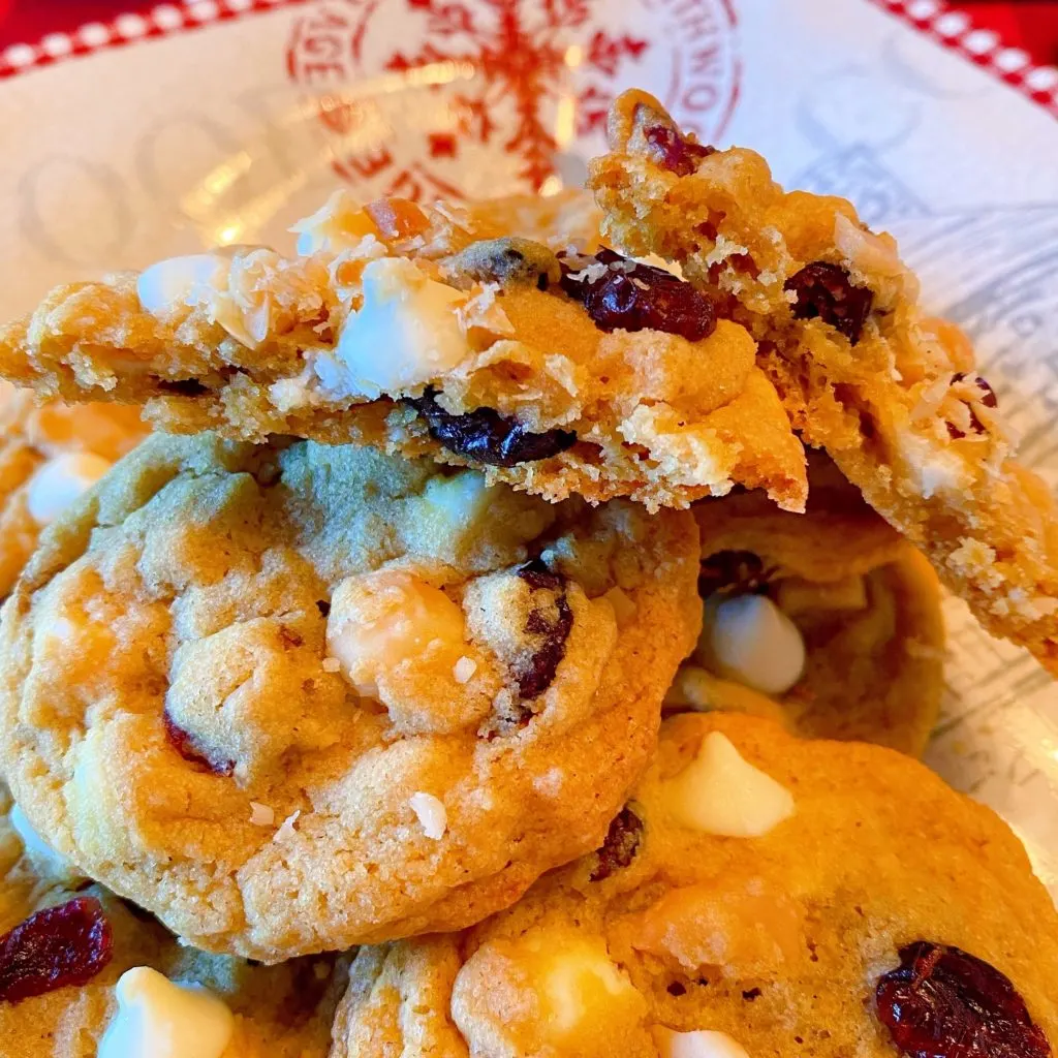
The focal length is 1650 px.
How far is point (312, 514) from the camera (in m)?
0.159
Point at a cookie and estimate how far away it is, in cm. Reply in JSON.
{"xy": [816, 618], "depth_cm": 18.8}
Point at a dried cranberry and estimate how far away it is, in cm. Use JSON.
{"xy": [489, 435], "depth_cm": 13.8}
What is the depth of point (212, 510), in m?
0.158
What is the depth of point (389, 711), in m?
0.146
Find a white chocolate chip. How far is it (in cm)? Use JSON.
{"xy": [397, 333], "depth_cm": 13.4}
